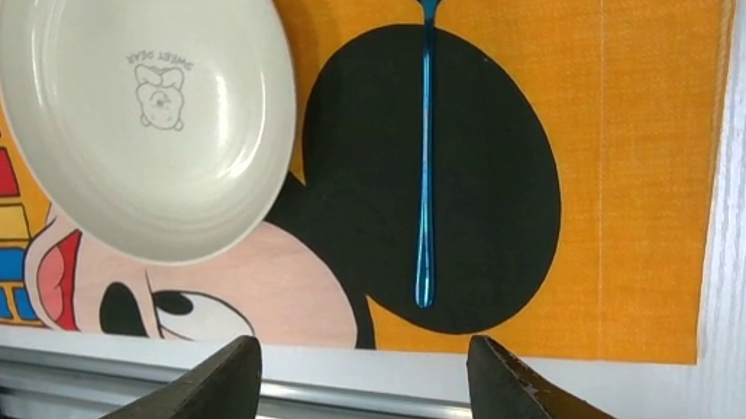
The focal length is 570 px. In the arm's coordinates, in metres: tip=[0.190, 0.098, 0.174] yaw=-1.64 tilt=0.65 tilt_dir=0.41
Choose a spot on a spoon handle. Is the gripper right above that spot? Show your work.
Spoon handle: pixel (426, 215)
Spot straight below the gripper: (470, 216)
Offset right in the image ≈ -0.023 m
Offset up in the image ≈ -0.001 m
Image right, in the arm's axes = (cos(yaw), sin(yaw)) = (cos(-1.64), sin(-1.64)) = (-0.069, -0.998)
Image up, in the arm's axes = (-sin(yaw), cos(yaw)) = (0.998, -0.069)
Move = offset right · image right + offset up · image up = -0.023 · (-0.069, -0.998) + (-0.001) · (0.998, -0.069) = (0.001, 0.023) m
Goal = tip + move = (0.190, 0.098) + (0.001, 0.023) = (0.191, 0.121) m
Length of the move = √(0.001² + 0.023²) = 0.023 m
Lined up (within 0.02 m)? 0.023 ≥ 0.02, so no
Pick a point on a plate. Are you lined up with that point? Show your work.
Plate: pixel (142, 64)
Spot straight below the gripper: (470, 216)
Offset right in the image ≈ -0.193 m
Offset up in the image ≈ 0.076 m
Image right, in the arm's axes = (cos(yaw), sin(yaw)) = (cos(-1.64), sin(-1.64)) = (-0.069, -0.998)
Image up, in the arm's axes = (-sin(yaw), cos(yaw)) = (0.998, -0.069)
Move = offset right · image right + offset up · image up = -0.193 · (-0.069, -0.998) + 0.076 · (0.998, -0.069) = (0.089, 0.187) m
Goal = tip + move = (0.190, 0.098) + (0.089, 0.187) = (0.279, 0.285) m
Length of the move = √(0.089² + 0.187²) = 0.207 m
Lined up (within 0.02 m)? 0.207 ≥ 0.02, so no
